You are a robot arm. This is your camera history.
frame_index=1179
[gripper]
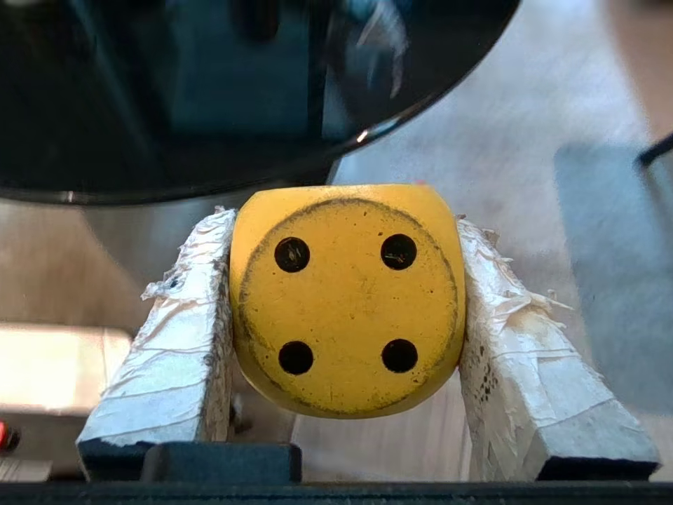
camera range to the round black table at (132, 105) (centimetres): 42
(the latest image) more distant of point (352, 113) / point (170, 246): point (170, 246)
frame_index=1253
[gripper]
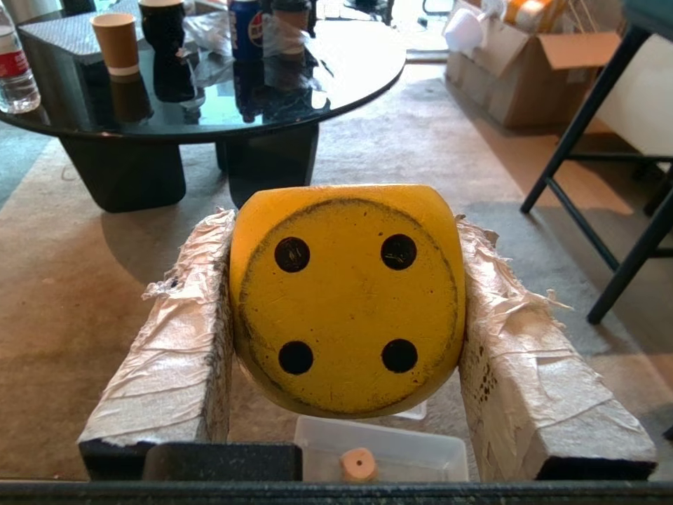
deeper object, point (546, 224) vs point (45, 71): point (546, 224)
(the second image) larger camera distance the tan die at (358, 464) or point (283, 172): point (283, 172)
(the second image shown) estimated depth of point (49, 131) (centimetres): 68
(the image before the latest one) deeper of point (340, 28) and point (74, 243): point (74, 243)
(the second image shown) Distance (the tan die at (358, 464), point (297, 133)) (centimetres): 64
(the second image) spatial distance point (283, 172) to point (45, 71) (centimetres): 52
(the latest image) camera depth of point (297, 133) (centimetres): 96
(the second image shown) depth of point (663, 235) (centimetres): 92
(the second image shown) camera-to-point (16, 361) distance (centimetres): 85
